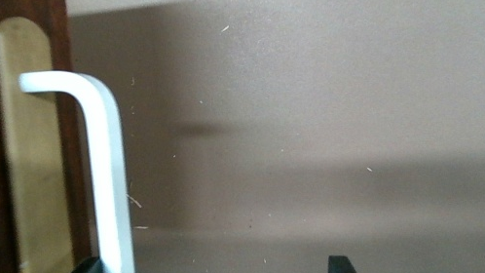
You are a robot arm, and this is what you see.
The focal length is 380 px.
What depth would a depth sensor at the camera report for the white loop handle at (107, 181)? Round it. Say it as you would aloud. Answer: Six inches.
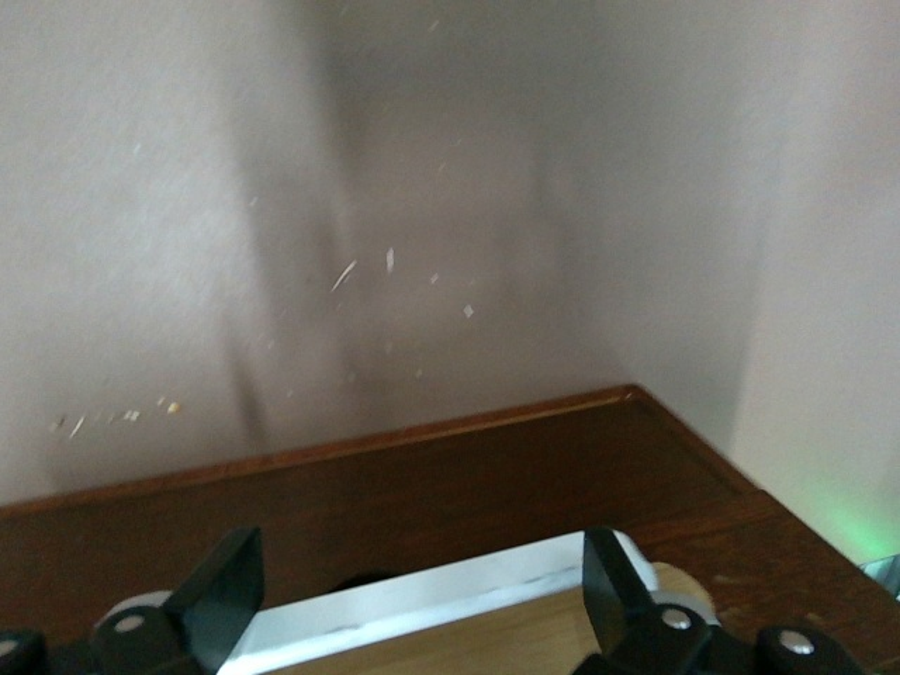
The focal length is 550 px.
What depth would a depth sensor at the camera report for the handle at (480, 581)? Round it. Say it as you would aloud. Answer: Six inches.
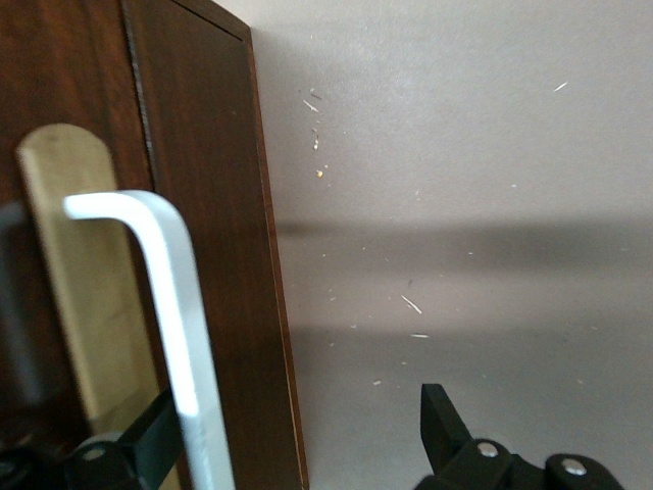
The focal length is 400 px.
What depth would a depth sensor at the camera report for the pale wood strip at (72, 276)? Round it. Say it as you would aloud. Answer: Five inches.
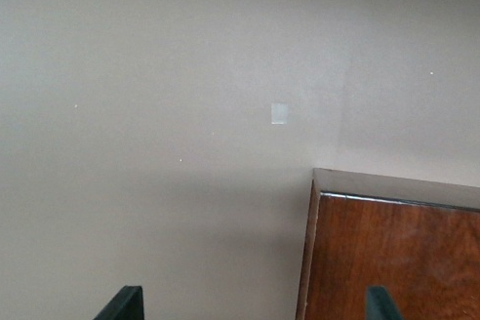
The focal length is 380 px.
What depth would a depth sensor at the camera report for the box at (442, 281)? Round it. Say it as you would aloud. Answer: Fourteen inches.
